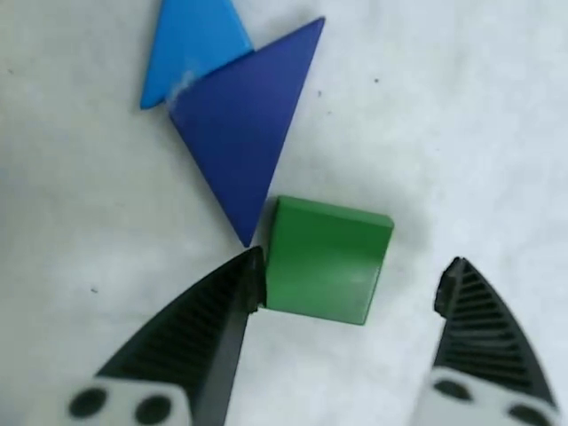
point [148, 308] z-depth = 13 cm
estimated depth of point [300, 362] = 14 cm
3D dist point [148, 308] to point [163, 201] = 4 cm
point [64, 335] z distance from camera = 13 cm
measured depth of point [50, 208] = 12 cm
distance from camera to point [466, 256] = 13 cm
